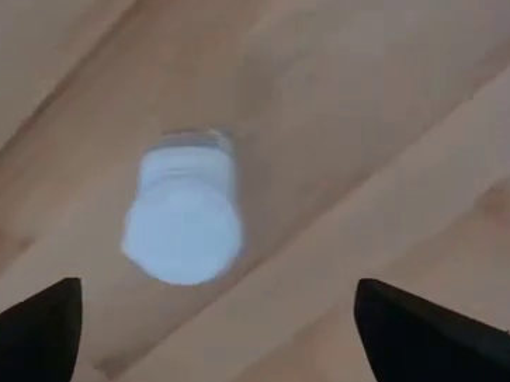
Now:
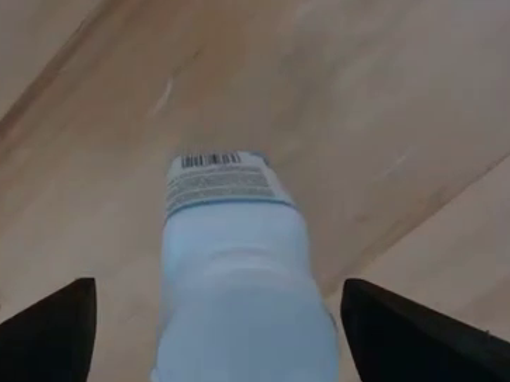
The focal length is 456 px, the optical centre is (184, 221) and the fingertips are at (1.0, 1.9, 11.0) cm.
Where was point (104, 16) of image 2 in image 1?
[114, 34]
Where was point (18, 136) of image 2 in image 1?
[46, 122]
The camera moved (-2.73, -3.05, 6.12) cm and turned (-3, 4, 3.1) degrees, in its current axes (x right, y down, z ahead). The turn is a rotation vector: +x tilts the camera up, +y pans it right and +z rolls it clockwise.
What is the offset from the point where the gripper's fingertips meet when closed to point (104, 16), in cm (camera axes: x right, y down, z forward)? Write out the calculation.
Same point in image 1: (114, 34)
Lens distortion: small
With the camera's turn undone = (114, 34) rotated by (3, -4, -3.1) degrees = (68, 8)
Disparity in x = 68 - 104 = -36 px
Pixels from centre = 68 - 184 = -116 px
Depth = (focal length * move right - pixels from centre * move ahead) / disparity = (456 * (-2.73) - (-116) * 6.12) / (-36) = (-1244.88 - (-709.92)) / (-36) = -534.96 / (-36) = 14.9 cm
Right of the camera = (x - centre x) * depth / focal length = (104 - 184) * 14.9 / 456 = -2.6 cm
Down from the camera = (y - centre y) * depth / focal length = (16 - 221) * 14.9 / 456 = -6.7 cm
From the fingertips = (right, down, depth) - fingertips = (-2.6, -6.7, 14.9) - (1.0, 1.9, 11.0) = (-3.6, -8.6, 3.9) cm
Would closing now pinch that exact spot? no
